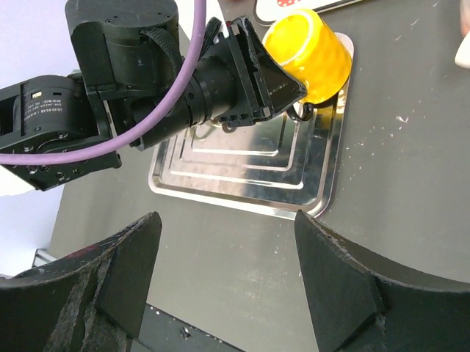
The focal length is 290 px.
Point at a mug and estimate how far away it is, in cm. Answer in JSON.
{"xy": [308, 55], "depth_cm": 30.2}
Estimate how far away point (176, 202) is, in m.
0.51
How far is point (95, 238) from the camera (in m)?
0.63
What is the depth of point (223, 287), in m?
0.41
